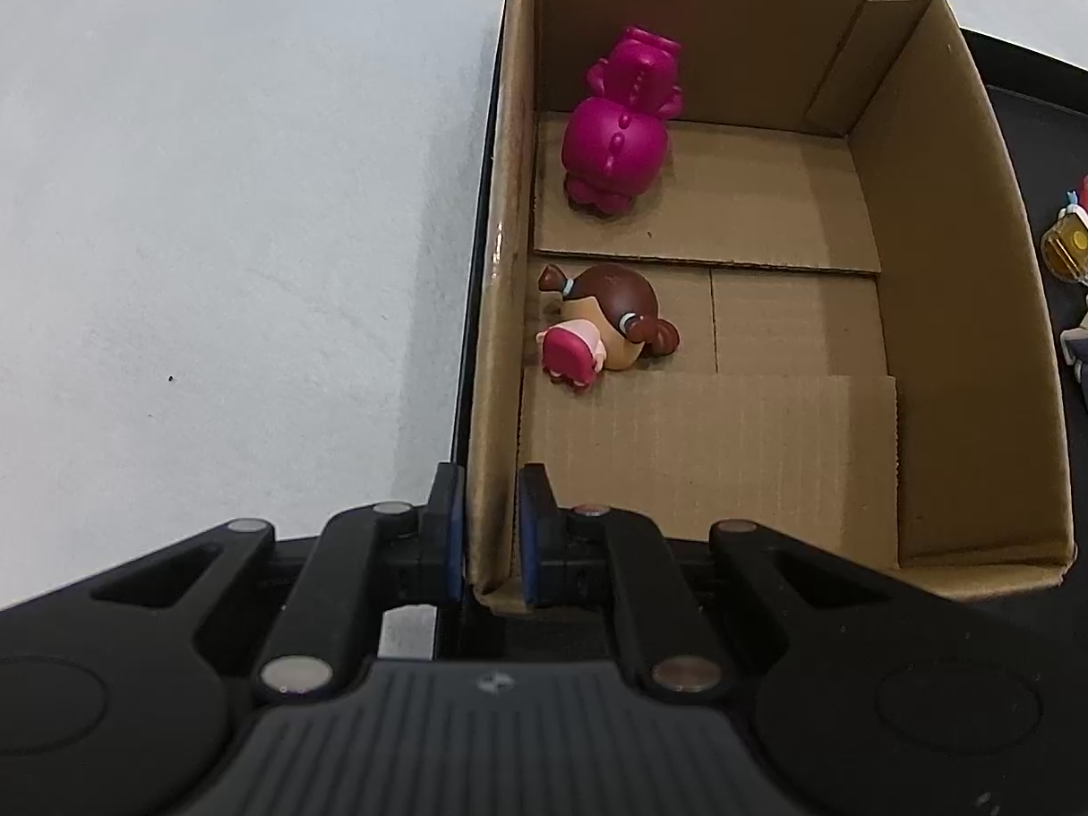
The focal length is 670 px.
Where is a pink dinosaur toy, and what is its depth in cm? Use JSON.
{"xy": [616, 136], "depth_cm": 20.1}
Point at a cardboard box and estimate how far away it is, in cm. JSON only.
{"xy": [830, 234], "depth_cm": 22.6}
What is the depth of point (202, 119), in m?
0.281
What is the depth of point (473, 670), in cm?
6.0
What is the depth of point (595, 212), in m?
0.234
